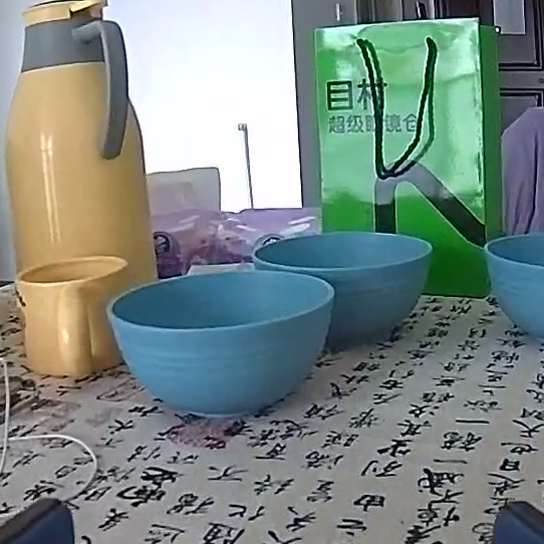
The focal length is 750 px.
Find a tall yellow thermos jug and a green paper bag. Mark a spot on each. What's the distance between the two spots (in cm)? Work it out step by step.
Tall yellow thermos jug: pixel (74, 151), depth ≈ 65.4 cm
Green paper bag: pixel (410, 105), depth ≈ 69.8 cm
Difference in the image plane ≈ 31.9 cm
Depth difference = 69.8 - 65.4 = 4.4 cm
Distance = √(difference in the image plane² + depth difference²) = √(31.9² + 4.4²) = 32.2 cm
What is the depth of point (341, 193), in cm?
75.5
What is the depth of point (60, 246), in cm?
67.8
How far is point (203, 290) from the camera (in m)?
0.55
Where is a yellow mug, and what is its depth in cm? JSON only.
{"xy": [63, 300], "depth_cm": 53.5}
